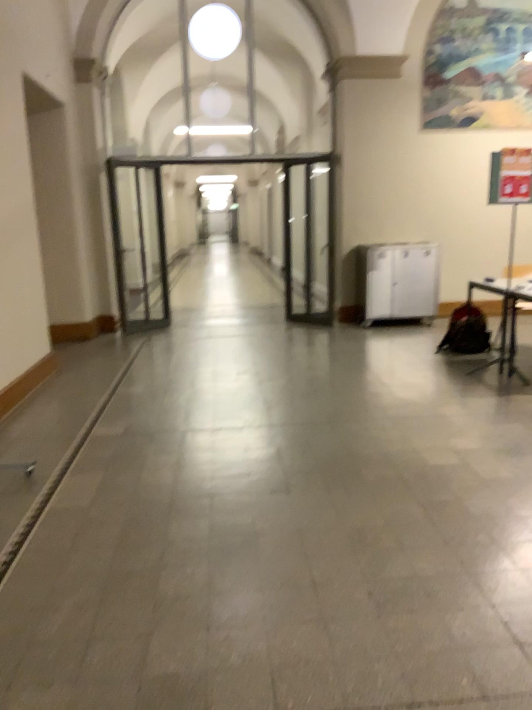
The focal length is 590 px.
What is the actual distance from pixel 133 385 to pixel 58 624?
2998 mm

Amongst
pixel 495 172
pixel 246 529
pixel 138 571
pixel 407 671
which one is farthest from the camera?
pixel 495 172

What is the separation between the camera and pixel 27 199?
4789mm

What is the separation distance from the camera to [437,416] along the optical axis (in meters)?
4.07

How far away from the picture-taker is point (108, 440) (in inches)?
150

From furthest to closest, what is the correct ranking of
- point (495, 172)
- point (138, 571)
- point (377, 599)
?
1. point (495, 172)
2. point (138, 571)
3. point (377, 599)

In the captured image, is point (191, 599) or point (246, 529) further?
point (246, 529)

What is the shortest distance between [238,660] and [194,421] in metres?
2.33

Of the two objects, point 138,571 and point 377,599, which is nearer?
point 377,599

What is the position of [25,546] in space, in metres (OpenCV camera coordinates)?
(-1.05, 0.87, 2.59)

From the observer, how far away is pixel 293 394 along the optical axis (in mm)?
4680

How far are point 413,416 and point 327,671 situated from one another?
2.46 meters

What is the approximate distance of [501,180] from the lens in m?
4.72

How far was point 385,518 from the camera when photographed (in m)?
2.74

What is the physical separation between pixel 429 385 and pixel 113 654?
11.3ft

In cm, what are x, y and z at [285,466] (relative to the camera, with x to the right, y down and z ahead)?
(12, 67, 335)

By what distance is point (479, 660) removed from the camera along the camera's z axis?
73.0 inches

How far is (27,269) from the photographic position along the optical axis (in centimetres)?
476

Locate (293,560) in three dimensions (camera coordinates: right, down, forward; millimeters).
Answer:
(118, 870, 2426)

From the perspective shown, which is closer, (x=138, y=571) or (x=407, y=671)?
(x=407, y=671)

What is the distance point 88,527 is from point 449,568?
159 cm

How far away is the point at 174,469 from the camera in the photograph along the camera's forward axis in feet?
11.0

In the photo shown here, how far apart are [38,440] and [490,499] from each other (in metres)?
2.74
